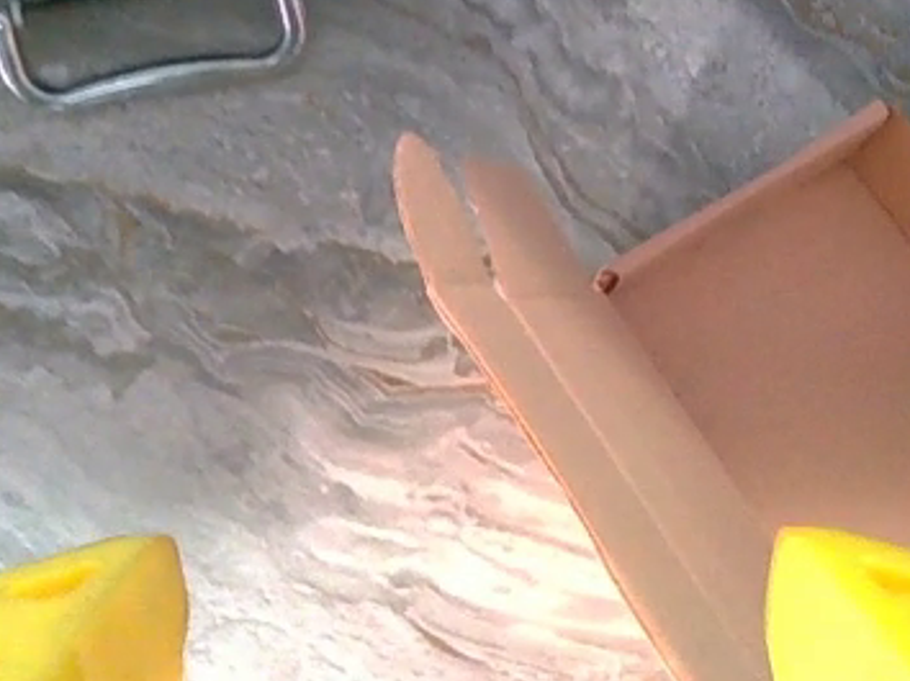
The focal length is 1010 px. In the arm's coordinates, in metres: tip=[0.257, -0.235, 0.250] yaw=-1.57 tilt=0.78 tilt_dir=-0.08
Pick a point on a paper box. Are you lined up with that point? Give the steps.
Paper box: pixel (811, 358)
Spot straight below the gripper: (416, 564)
Offset right in the picture ≈ 0.130 m
Offset up in the picture ≈ 0.065 m
Picture right, in the arm's axes = (cos(yaw), sin(yaw)) = (cos(-1.57), sin(-1.57)) = (0.001, -1.000)
Picture up, in the arm's axes = (-sin(yaw), cos(yaw)) = (1.000, 0.001)
Move = offset right × picture right + offset up × picture up = 0.130 × (0.001, -1.000) + 0.065 × (1.000, 0.001) = (0.065, -0.130) m
Goal = tip + move = (0.257, -0.235) + (0.065, -0.130) = (0.322, -0.365) m
Length of the move = √(0.065² + (-0.130)²) = 0.145 m
Lined up (within 0.02 m)? 0.145 ≥ 0.02, so no
